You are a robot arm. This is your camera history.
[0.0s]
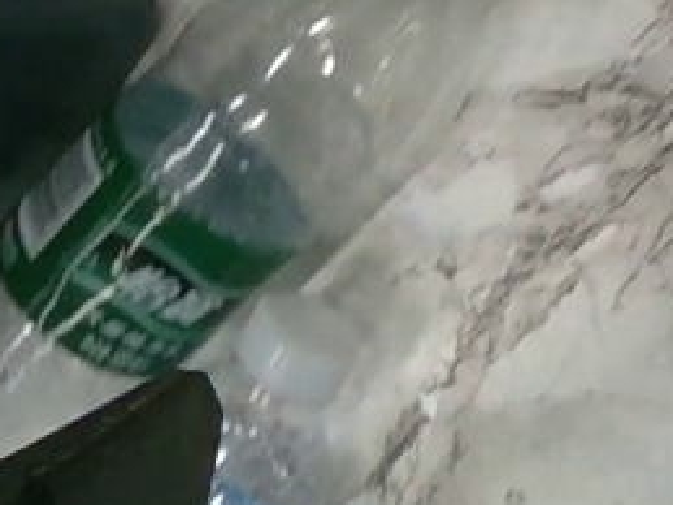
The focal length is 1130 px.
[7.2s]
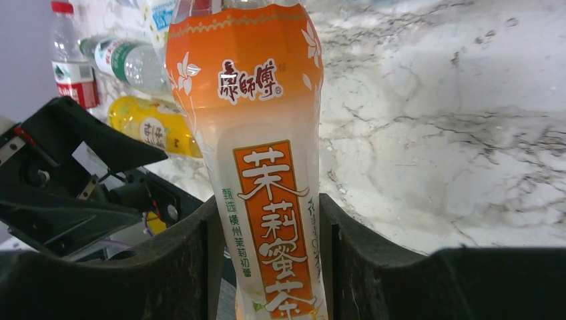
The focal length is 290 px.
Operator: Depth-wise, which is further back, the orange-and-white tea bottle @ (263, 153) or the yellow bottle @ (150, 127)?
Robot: I'd go with the yellow bottle.
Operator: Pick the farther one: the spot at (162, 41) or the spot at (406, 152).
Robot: The more distant is the spot at (162, 41).
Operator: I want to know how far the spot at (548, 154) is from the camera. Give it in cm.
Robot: Roughly 19.2 cm from the viewpoint.
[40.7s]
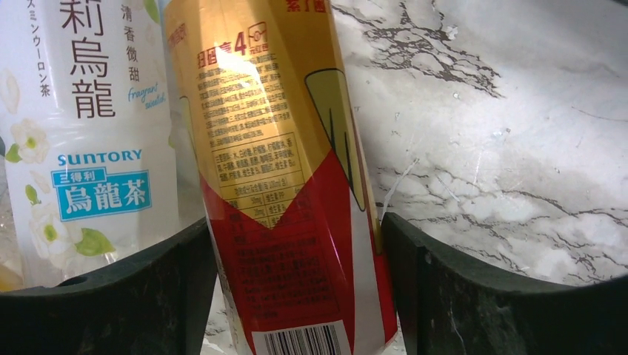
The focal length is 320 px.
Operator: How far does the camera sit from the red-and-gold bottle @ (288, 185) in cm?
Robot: Roughly 9.5 cm.
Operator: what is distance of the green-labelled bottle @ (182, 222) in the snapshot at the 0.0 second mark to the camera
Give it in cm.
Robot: Approximately 29.6 cm.
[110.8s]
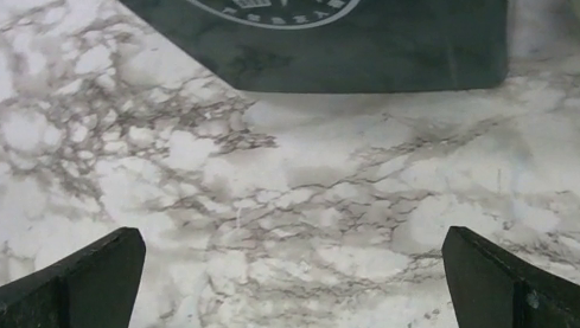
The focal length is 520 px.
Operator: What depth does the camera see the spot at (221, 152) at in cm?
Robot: About 50.3 cm from the camera.
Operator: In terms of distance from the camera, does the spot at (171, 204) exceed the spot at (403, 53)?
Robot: yes
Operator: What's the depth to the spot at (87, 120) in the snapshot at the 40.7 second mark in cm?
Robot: About 11.7 cm from the camera.
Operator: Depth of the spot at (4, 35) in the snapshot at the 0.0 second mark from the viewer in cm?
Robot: Close to 29.5 cm.
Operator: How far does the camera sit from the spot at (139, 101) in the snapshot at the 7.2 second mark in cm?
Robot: I'd say 41.6 cm.
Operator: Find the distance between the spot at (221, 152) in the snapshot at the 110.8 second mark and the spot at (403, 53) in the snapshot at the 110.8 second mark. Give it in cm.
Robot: 21.1 cm or so.
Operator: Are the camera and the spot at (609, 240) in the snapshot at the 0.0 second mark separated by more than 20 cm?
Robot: yes
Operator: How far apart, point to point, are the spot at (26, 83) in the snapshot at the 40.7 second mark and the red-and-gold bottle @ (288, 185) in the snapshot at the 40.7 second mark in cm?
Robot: I get 10.2 cm.
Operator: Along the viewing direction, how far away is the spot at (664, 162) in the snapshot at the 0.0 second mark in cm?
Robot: The camera is 29.3 cm from the spot at (664, 162) in the snapshot at the 0.0 second mark.
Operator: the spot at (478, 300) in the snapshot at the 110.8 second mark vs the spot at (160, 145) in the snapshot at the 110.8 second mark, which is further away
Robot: It's the spot at (160, 145) in the snapshot at the 110.8 second mark.
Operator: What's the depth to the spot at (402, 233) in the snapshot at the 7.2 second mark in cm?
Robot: 27.1 cm, roughly.
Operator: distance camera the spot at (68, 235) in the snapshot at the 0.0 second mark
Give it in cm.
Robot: Maybe 30.6 cm.
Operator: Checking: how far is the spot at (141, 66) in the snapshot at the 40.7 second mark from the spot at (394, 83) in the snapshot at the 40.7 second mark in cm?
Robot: Close to 11.3 cm.
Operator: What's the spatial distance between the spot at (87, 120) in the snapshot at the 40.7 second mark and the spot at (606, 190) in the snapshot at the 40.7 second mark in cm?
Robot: That's roughly 22.7 cm.
